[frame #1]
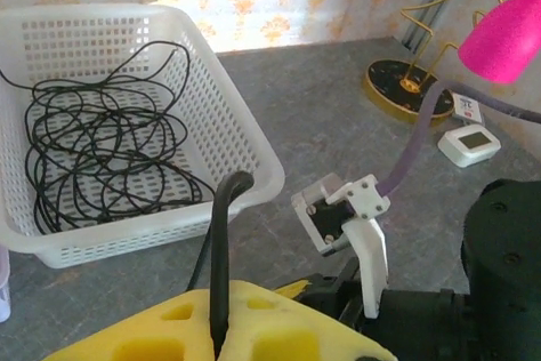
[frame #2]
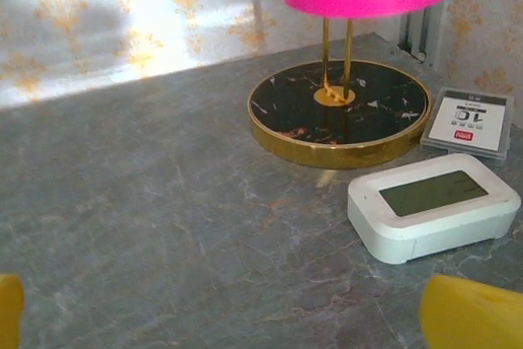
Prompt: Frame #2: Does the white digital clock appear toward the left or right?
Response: right

